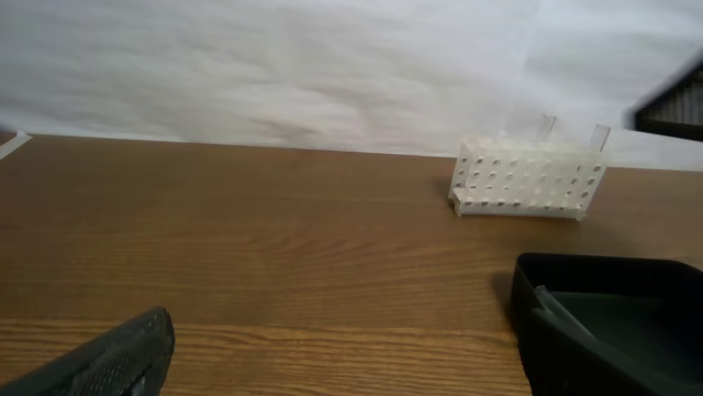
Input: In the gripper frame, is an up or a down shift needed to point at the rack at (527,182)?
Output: Move the gripper down.
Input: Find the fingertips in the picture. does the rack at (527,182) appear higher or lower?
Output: In the picture, the rack at (527,182) appears higher than the fingertips.
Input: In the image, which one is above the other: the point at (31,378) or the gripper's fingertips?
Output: In the image, the gripper's fingertips are above the point at (31,378).
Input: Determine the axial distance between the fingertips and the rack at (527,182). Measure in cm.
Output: Estimated 35.5 cm.
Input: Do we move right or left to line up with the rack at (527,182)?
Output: Right, that's it.
